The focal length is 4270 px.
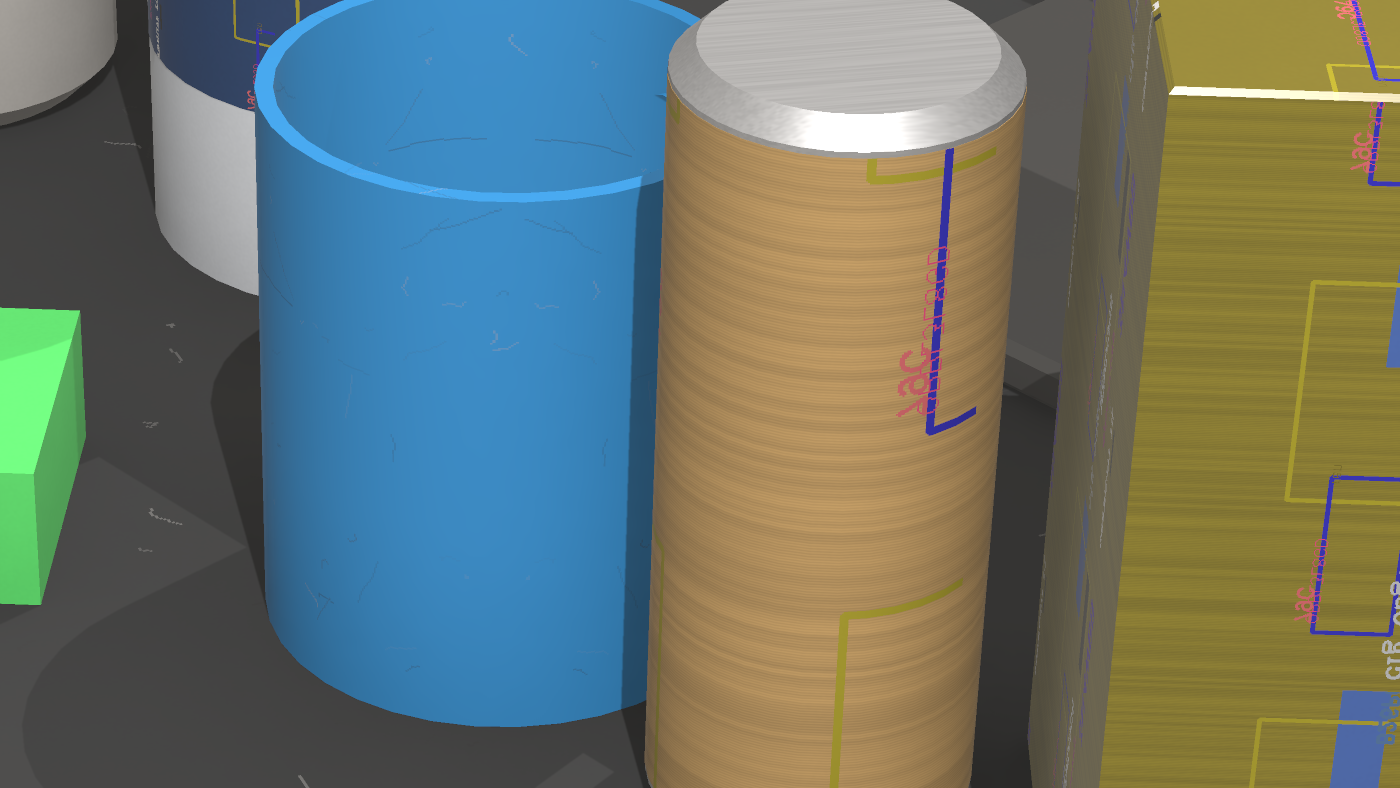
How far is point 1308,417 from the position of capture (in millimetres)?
563

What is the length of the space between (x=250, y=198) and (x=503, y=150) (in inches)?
3.69

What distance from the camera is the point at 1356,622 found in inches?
22.81

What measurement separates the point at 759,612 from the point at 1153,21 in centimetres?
13.2

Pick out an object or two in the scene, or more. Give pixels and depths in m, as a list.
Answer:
- mug (463, 349): 0.670 m

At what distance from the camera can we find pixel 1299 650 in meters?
0.58

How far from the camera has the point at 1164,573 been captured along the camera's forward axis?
1.889 ft

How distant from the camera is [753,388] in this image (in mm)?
630

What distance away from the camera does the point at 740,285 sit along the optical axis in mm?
623

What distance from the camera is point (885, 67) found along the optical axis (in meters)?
0.62

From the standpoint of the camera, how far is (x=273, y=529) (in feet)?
2.36

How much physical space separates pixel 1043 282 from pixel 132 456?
0.18 m

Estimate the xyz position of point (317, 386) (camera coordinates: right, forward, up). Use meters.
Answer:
(-0.062, 0.688, 0.001)

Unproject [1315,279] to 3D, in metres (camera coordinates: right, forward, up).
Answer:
(0.080, 0.552, 0.015)

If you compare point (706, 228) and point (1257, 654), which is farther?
point (706, 228)

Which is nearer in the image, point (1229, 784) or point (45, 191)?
point (1229, 784)

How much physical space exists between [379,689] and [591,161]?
0.10 metres

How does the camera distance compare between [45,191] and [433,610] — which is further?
[45,191]
